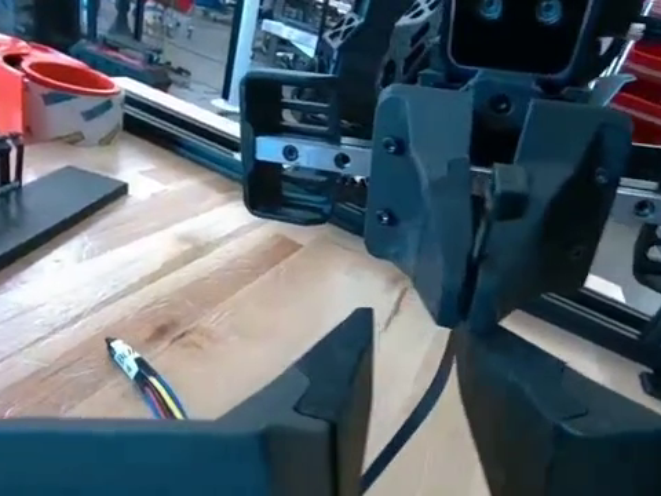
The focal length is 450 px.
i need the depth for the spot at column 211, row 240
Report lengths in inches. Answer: 14.3 in
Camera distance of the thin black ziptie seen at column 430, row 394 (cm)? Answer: 25.4 cm
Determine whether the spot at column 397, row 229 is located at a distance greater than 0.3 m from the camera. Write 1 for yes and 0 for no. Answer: 0
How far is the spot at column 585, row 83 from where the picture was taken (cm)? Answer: 14.2 cm
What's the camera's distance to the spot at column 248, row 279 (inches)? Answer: 13.0 in
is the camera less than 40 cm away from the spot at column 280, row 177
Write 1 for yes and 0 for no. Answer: 1
